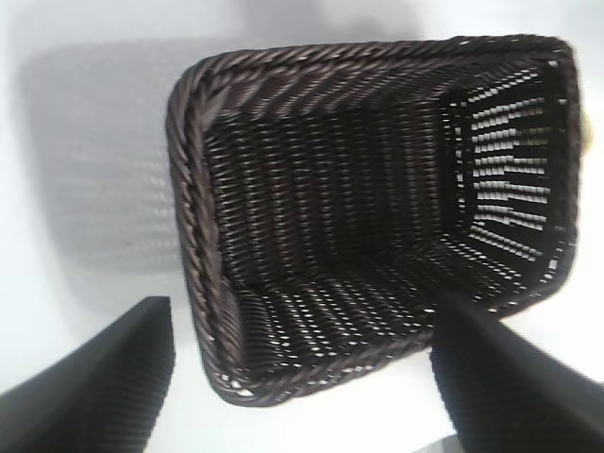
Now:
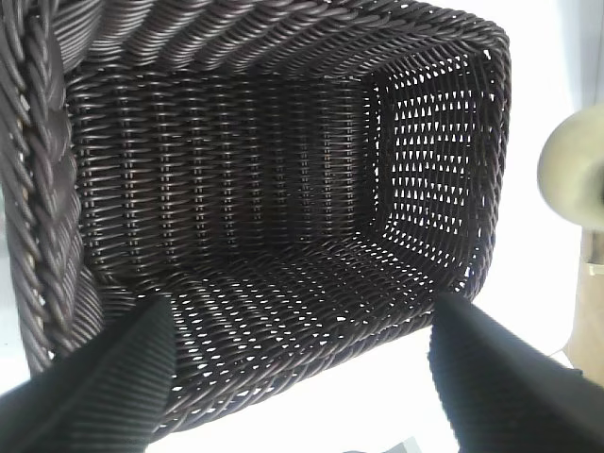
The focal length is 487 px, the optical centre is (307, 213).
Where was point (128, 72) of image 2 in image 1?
[245, 127]
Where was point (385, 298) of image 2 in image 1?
[472, 292]
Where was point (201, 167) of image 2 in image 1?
[303, 192]
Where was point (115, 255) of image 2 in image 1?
[244, 266]
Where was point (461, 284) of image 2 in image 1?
[548, 276]
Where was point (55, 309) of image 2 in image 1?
[213, 305]
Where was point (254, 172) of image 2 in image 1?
[347, 191]
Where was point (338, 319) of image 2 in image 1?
[427, 311]
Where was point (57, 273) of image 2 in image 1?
[213, 281]
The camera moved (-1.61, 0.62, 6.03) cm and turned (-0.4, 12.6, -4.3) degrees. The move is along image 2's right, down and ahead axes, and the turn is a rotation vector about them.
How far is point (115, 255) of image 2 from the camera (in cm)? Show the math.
Match in image 1: (244, 266)
Lens distortion: small
Corrected for the turn = (244, 266) rotated by (0.4, -12.6, 4.3) degrees = (126, 256)
Parallax in x = 126 - 115 = 11 px
Pixels from centre = 126 - 307 = -181 px
Depth = (focal length * move right - pixels from centre * move ahead) / parallax = (487 * (-1.61) - (-181) * 6.03) / 11 = (-784.07 - (-1091.43)) / 11 = 307.36 / 11 = 27.9 cm
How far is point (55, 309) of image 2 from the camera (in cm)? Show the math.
Match in image 1: (213, 305)
Lens distortion: small
Corrected for the turn = (213, 305) rotated by (0.4, -12.6, 4.3) degrees = (88, 296)
Parallax in x = 88 - 55 = 33 px
Pixels from centre = 88 - 307 = -219 px
Depth = (focal length * move right - pixels from centre * move ahead) / parallax = (487 * (-1.61) - (-219) * 6.03) / 33 = (-784.07 - (-1320.57)) / 33 = 536.5 / 33 = 16.3 cm
